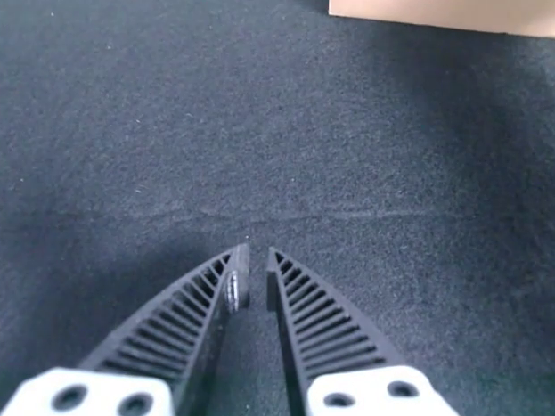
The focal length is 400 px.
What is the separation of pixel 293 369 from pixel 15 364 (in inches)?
4.77

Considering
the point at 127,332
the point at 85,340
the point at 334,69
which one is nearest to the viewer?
the point at 127,332

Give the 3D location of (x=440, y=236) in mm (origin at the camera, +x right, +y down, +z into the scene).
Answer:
(70, 12, 176)

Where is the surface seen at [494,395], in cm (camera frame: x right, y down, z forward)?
(7.9, 6.8, 14.9)

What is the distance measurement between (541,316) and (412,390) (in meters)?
0.119

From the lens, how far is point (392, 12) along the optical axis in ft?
0.766

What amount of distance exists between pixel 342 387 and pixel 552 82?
0.729ft

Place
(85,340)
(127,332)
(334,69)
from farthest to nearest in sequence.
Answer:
1. (334,69)
2. (85,340)
3. (127,332)

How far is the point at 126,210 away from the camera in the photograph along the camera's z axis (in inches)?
6.93

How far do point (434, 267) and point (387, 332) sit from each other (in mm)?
35

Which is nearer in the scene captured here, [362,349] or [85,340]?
[362,349]

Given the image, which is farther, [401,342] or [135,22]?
[135,22]

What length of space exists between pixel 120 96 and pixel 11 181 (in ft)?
0.212

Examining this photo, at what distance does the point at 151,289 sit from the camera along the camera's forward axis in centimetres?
16.1

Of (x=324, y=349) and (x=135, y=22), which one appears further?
(x=135, y=22)

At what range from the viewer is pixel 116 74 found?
0.211 m

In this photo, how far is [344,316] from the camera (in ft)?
0.308

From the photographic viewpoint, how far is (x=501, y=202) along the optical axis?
0.606 feet

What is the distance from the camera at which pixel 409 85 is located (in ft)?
0.704

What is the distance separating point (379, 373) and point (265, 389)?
0.266 ft

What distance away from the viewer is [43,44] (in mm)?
218

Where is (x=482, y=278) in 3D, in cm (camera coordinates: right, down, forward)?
(8.4, 2.9, 16.9)

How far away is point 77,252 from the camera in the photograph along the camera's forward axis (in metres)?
0.167
